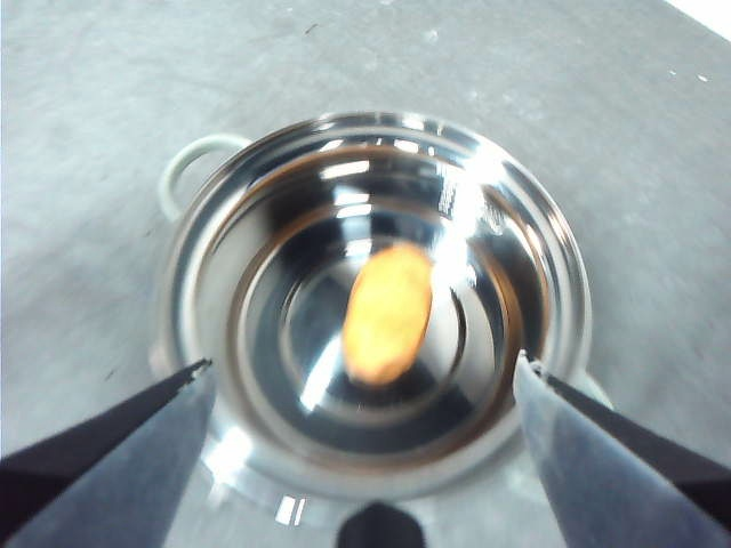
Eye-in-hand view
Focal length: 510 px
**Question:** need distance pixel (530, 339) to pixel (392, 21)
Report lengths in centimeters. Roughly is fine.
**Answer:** 37 cm

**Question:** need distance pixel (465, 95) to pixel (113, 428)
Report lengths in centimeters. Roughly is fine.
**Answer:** 46 cm

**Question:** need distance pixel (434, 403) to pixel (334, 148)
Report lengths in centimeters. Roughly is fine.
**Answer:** 18 cm

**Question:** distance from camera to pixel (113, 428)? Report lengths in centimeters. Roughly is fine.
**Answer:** 9 cm

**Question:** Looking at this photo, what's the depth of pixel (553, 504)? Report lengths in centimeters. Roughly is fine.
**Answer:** 11 cm

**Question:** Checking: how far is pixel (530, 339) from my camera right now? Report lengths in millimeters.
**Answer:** 306 mm

